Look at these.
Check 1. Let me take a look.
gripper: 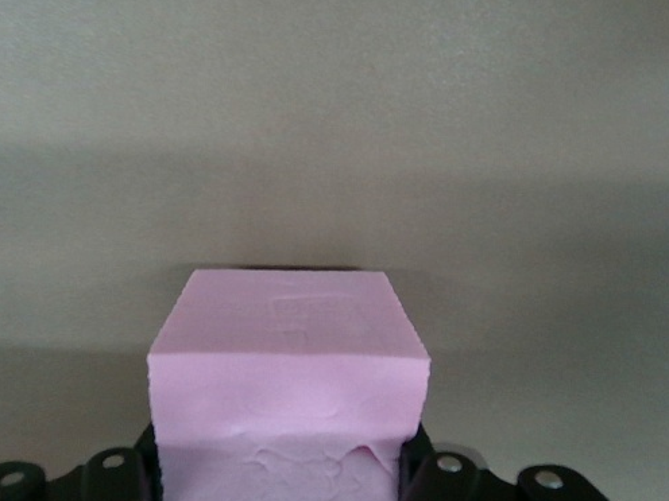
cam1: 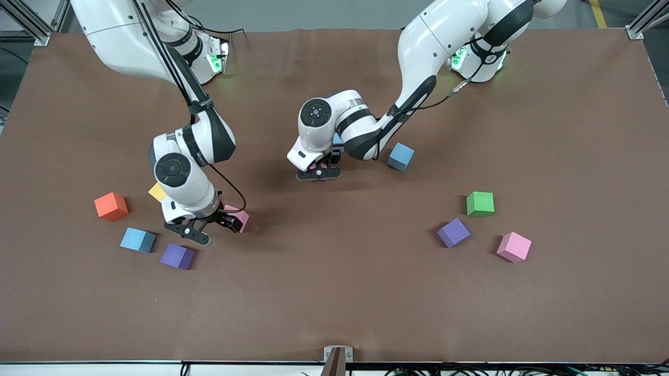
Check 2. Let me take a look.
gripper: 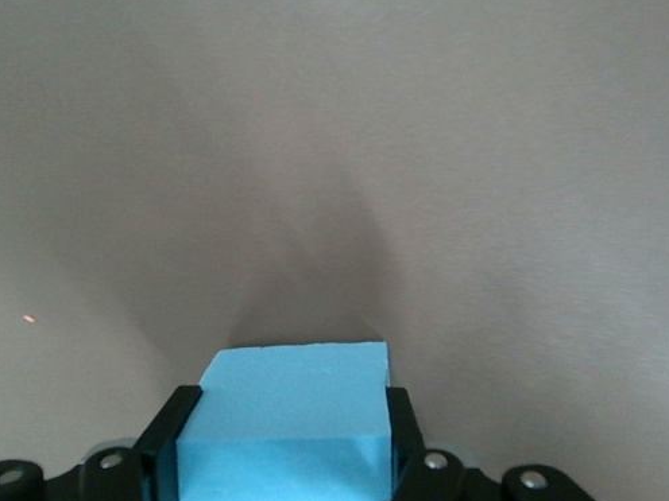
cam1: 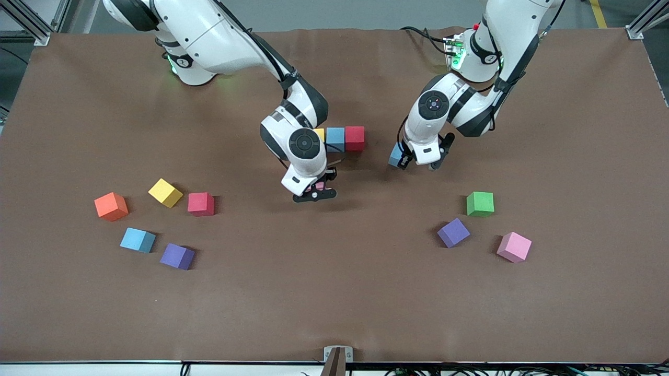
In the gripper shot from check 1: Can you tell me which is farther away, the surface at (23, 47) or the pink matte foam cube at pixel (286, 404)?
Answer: surface at (23, 47)
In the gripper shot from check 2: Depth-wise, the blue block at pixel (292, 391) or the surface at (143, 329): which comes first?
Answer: blue block at pixel (292, 391)
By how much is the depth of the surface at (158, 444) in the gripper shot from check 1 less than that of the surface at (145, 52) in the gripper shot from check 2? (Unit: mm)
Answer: 48
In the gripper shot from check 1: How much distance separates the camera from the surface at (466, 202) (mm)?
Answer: 183
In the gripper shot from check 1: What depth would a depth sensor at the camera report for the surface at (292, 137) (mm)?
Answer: 173
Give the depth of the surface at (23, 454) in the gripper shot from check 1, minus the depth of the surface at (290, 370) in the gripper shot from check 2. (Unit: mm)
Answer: 32
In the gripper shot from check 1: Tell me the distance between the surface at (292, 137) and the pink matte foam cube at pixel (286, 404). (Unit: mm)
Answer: 94
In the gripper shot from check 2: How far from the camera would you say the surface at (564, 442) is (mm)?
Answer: 187
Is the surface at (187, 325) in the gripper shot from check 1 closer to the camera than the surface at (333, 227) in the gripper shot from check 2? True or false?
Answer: true
